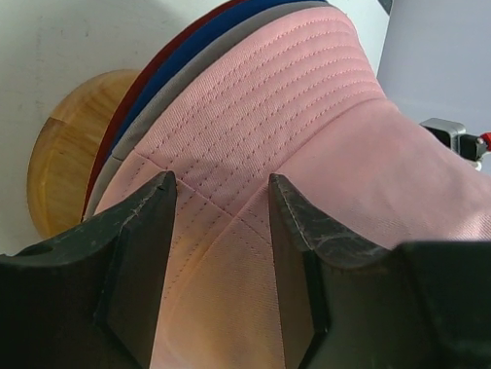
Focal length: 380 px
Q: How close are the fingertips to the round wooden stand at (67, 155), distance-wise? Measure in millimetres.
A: 140 mm
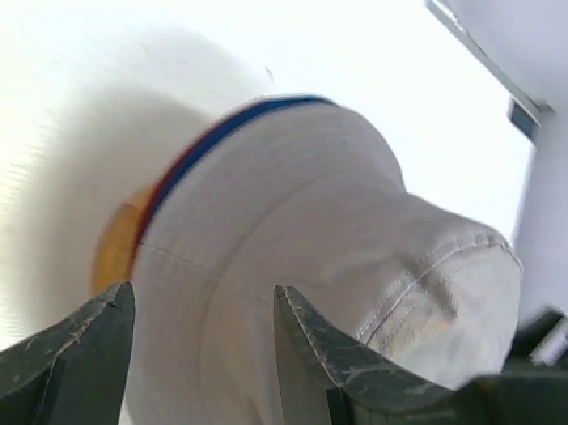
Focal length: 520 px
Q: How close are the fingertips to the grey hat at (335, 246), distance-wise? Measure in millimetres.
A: 102 mm
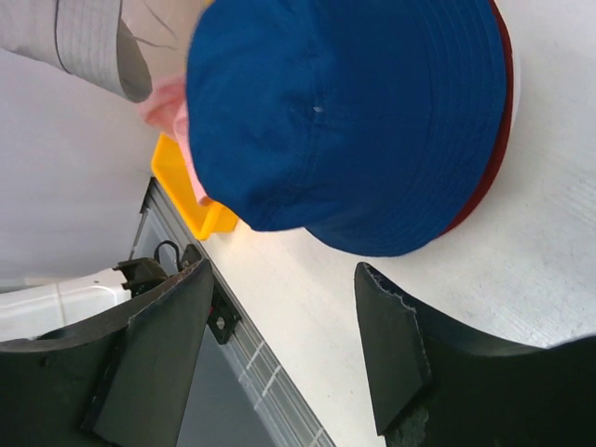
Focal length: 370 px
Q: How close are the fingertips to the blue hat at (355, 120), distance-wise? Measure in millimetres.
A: 97 mm
